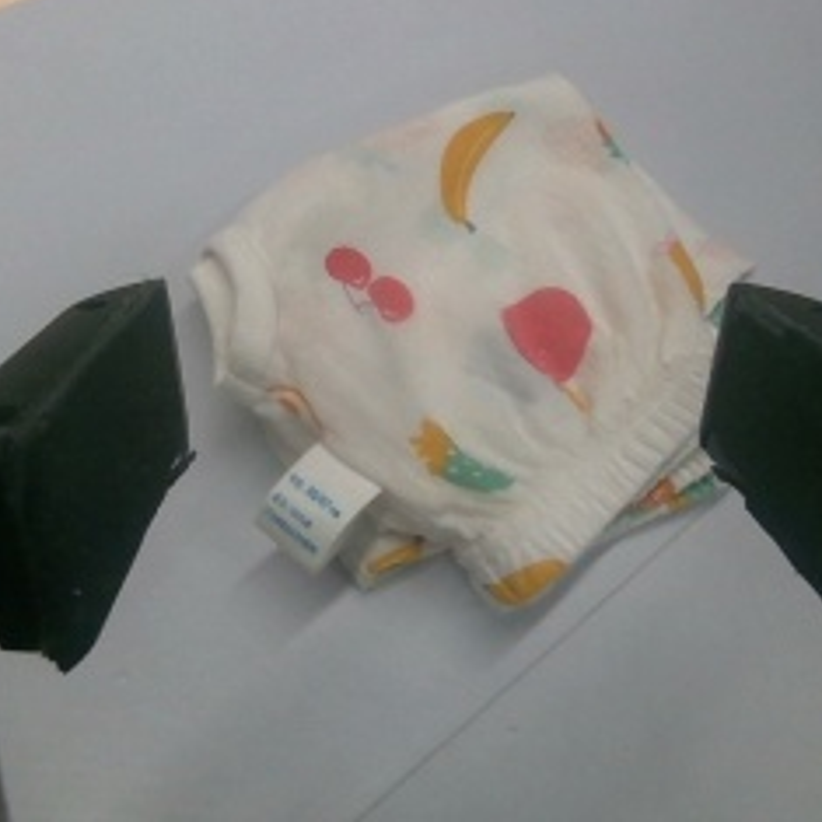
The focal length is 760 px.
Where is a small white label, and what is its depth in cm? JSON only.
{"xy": [323, 494], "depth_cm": 17.9}
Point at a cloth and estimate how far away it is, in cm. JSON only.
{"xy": [459, 288], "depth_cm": 23.3}
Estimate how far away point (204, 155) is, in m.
0.26
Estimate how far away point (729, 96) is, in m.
0.29
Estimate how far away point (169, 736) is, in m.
0.18
